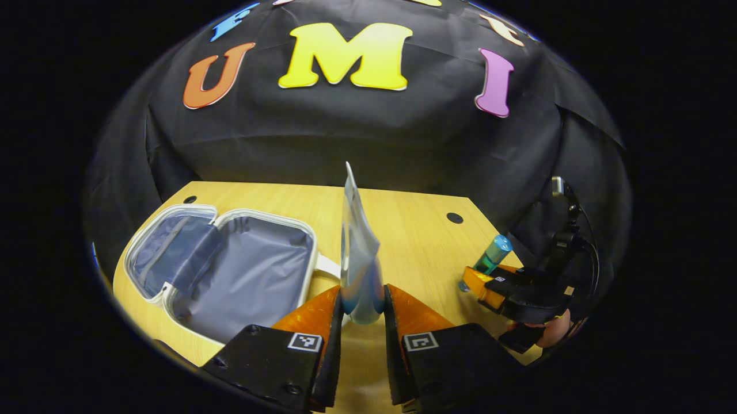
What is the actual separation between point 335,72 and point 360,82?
0.241 feet

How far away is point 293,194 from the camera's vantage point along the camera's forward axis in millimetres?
490

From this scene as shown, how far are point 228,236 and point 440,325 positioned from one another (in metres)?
0.378

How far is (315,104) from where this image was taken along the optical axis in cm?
38.8

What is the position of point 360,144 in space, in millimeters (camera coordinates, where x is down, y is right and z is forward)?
(-200, -18, 465)

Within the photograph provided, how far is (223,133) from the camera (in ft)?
1.273

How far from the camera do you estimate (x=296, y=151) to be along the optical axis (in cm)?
46.3

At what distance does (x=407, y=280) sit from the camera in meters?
0.296

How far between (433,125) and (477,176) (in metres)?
0.252

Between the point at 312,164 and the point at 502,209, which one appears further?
the point at 502,209

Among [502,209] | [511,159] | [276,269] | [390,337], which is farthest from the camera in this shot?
[502,209]

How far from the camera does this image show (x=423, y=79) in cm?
35.1

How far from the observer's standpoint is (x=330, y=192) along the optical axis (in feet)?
1.697

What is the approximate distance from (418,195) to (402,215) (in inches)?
5.44

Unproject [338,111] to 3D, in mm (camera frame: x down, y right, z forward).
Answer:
(-286, -74, 404)

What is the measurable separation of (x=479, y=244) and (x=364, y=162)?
1.306 feet

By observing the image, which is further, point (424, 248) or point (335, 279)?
point (424, 248)

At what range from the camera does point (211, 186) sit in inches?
18.22

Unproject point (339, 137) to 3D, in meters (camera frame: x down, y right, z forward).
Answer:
(-0.216, -0.075, 0.450)

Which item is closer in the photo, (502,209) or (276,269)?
(276,269)

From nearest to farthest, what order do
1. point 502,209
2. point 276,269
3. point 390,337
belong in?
point 390,337
point 276,269
point 502,209

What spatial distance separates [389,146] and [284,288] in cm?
45.2

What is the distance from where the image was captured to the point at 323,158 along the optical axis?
1.588ft
